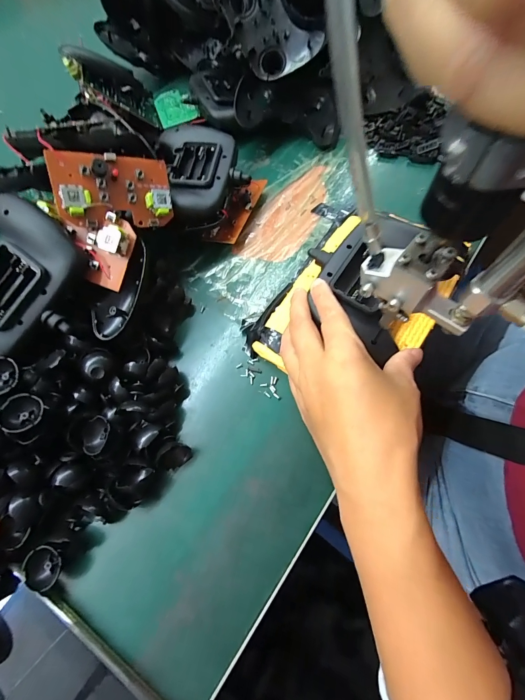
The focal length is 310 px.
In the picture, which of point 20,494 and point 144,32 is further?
point 144,32

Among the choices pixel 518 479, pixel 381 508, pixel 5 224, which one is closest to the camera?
pixel 381 508

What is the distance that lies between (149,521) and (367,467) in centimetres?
18.0

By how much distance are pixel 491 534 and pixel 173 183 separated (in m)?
0.454

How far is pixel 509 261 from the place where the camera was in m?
0.116

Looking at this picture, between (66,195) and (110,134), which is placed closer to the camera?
(66,195)

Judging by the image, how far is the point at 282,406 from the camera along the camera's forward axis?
0.862ft

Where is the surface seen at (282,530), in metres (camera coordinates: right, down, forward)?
(0.014, 0.128, 0.222)

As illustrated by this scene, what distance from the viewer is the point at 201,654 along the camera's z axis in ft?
0.684

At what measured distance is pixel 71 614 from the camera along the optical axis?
21.9 centimetres

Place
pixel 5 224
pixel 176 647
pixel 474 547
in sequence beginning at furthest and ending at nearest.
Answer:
pixel 474 547
pixel 5 224
pixel 176 647

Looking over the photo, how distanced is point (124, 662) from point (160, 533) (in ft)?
0.246

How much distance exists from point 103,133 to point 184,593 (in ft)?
1.212

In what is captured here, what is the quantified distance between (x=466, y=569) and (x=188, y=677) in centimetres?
28.3

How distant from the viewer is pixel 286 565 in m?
0.219

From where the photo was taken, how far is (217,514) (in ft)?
0.772

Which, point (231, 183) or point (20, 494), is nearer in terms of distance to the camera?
point (20, 494)

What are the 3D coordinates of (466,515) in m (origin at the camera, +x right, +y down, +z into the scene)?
(0.211, 0.171, 0.325)

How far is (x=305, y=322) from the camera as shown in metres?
0.223

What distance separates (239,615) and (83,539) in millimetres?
129

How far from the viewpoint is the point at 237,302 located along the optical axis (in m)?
0.311

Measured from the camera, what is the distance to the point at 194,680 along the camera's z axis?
205mm

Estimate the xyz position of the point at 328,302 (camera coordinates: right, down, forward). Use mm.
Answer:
(47, -35, 228)
